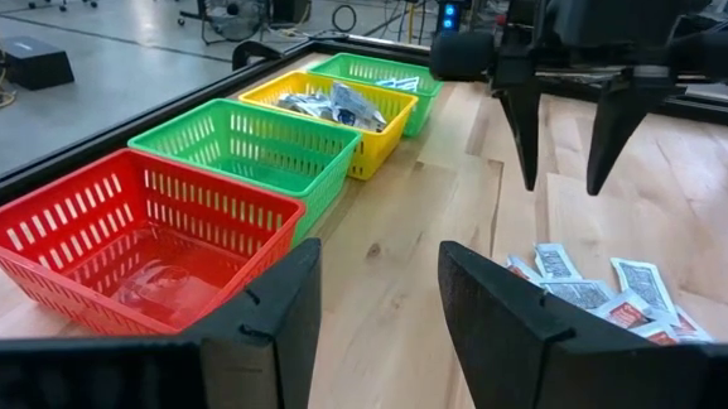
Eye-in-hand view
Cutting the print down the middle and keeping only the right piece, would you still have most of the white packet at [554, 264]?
Yes.
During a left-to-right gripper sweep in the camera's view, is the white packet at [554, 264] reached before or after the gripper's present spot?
After.
